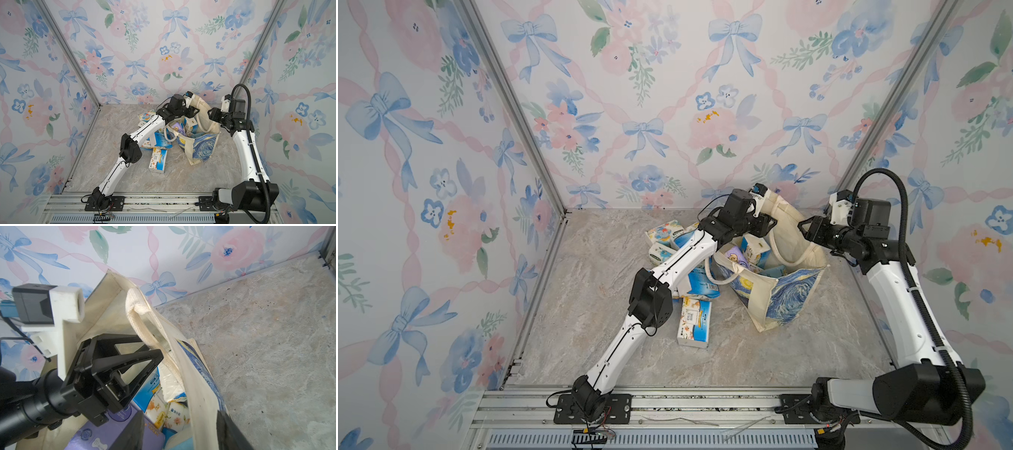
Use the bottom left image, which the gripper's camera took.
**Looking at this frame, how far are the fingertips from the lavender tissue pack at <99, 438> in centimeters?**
The lavender tissue pack at <99, 438> is 19.9 cm away.

